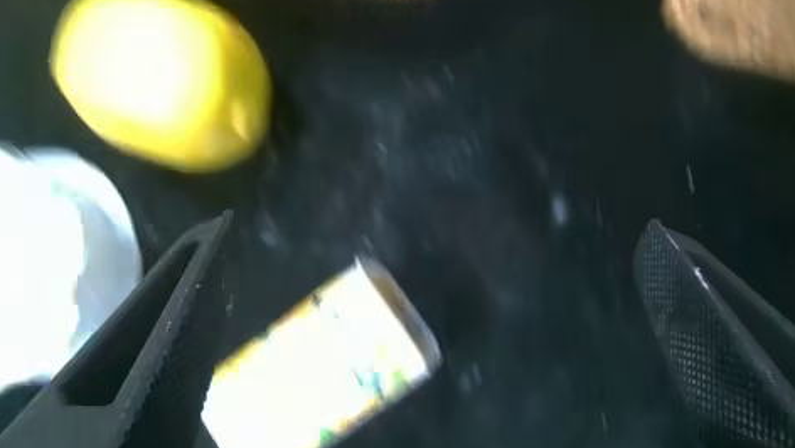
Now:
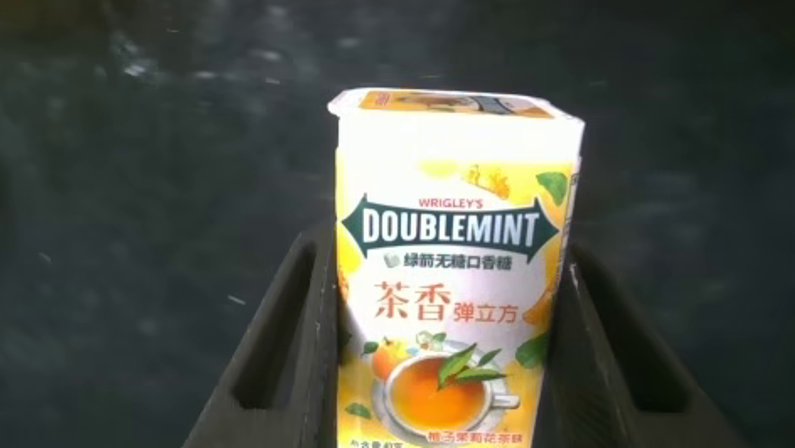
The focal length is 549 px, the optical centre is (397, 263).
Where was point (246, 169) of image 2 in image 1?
hidden
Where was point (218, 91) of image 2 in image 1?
[325, 263]
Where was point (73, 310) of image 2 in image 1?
hidden
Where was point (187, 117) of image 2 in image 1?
[298, 278]
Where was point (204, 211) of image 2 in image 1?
hidden
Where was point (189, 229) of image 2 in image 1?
hidden
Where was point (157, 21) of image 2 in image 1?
[294, 209]
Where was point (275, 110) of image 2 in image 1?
hidden
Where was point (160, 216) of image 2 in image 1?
hidden
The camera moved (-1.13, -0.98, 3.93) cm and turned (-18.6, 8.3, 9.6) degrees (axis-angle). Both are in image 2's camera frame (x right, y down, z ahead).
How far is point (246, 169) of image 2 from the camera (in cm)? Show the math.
Match in image 1: hidden, so can't triangulate
Depth by eye ≈ 17.8 cm
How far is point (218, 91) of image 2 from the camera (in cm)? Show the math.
Match in image 1: (325, 263)
Lens distortion: small
Corrected for the turn = (325, 263) rotated by (18.6, -8.3, -9.6) degrees = (221, 96)
Shift in y = 96 - 91 = 5 px, too small to triangulate
Depth by eye ≈ 17.1 cm
